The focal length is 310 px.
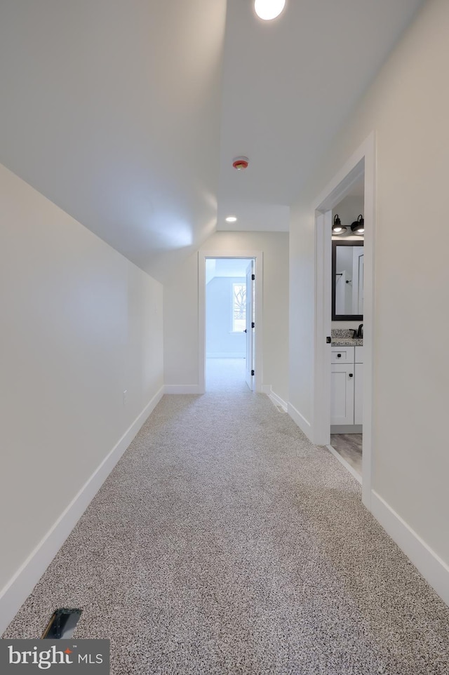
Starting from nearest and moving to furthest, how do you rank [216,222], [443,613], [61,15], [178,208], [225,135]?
[61,15]
[443,613]
[225,135]
[178,208]
[216,222]

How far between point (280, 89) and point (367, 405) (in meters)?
1.72

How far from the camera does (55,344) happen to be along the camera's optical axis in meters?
1.32

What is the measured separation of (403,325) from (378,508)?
91 centimetres

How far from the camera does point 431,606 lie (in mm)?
1037

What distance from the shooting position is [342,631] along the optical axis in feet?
3.11

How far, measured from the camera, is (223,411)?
3.37 meters

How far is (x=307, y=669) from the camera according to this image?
33.2 inches

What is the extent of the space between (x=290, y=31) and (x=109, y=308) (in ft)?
5.49

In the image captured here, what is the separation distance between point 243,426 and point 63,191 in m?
2.31

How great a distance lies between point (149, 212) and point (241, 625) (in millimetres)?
2205

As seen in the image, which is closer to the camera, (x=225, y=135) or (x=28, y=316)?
(x=28, y=316)

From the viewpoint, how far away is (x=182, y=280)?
4.20 metres

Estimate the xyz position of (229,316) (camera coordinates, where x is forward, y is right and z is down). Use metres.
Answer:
(9.08, 0.16, -0.61)

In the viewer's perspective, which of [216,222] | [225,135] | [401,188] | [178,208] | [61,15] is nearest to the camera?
[61,15]

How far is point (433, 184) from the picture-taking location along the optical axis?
114 centimetres

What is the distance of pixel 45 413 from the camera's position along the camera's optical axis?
4.07 ft

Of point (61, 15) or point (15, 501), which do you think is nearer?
point (61, 15)

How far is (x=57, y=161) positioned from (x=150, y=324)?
2.33 m

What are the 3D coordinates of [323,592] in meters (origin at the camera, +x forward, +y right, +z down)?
(1.09, 0.35, 0.91)

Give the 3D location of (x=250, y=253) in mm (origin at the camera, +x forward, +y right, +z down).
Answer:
(4234, 355, -1161)

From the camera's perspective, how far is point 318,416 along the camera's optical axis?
2.44 metres

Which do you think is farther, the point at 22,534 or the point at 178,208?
the point at 178,208
